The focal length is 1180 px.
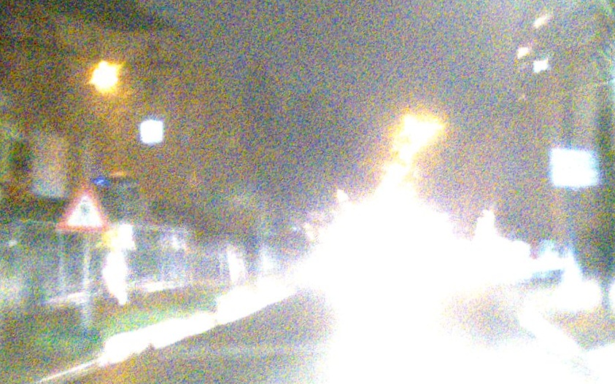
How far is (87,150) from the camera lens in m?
19.0

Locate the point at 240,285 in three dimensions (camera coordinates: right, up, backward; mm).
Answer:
(-2050, -2775, -36890)

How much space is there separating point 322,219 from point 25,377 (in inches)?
2241

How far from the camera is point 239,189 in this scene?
38.0m

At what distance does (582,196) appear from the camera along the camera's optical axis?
24659 millimetres

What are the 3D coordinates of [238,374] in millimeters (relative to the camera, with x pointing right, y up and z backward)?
(-828, -2095, -14348)

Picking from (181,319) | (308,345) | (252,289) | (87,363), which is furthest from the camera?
(252,289)

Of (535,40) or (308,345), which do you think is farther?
(535,40)

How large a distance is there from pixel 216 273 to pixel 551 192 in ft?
50.2

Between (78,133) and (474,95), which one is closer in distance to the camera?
(78,133)

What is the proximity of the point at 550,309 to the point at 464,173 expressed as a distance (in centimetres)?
341

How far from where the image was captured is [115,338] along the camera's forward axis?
18.8 metres

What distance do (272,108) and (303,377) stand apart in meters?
62.0

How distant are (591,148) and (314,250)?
4694 centimetres

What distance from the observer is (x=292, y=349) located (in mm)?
17306

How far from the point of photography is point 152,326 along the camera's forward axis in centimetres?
2157

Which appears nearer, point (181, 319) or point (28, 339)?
point (28, 339)

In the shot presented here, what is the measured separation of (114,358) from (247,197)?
783 inches

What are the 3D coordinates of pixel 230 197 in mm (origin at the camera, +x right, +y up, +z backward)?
(-2374, -171, -37935)

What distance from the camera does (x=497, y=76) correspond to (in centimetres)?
2500

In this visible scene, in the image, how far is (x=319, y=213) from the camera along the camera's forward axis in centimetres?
7123

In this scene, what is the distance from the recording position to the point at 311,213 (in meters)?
71.2

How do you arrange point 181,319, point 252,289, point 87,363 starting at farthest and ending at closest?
1. point 252,289
2. point 181,319
3. point 87,363
